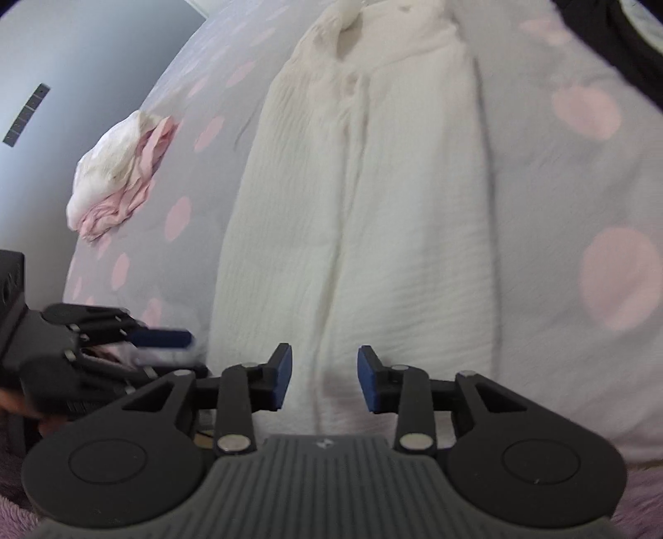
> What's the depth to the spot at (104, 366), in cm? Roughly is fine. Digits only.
15
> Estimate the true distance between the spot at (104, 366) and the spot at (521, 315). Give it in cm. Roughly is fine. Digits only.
27
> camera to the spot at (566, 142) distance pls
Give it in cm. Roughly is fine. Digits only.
18
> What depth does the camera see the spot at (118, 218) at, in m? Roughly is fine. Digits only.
0.51
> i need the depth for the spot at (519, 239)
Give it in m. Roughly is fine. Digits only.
0.18
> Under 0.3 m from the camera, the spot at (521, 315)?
Yes
